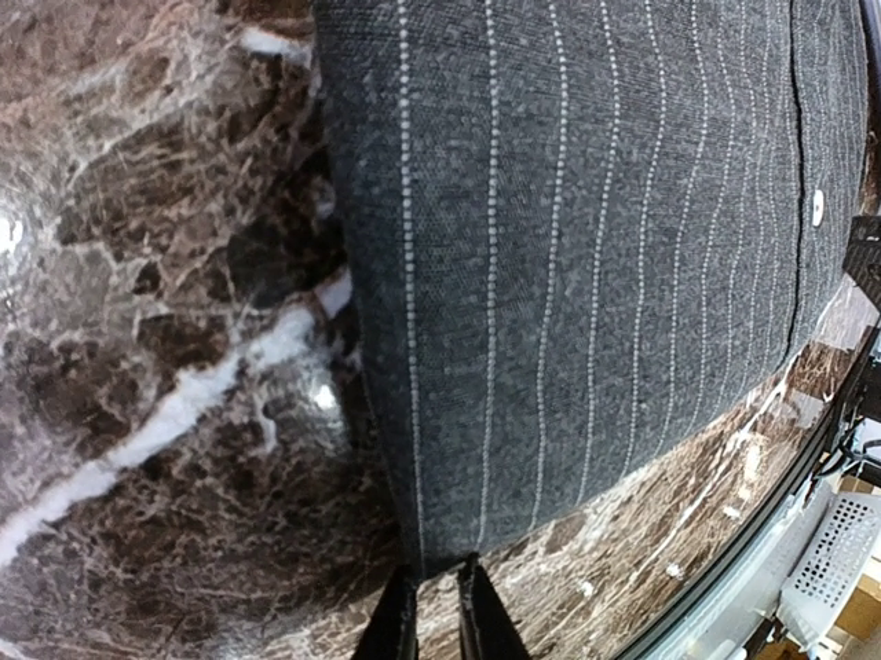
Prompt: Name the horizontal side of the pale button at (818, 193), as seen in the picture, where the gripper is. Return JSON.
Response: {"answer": "left"}

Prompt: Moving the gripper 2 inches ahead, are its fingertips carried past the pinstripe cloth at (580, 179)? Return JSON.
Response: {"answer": true}

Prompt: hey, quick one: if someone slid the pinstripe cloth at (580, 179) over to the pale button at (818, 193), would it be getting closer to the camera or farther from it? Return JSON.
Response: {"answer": "farther"}

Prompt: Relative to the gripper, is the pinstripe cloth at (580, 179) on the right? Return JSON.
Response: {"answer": true}

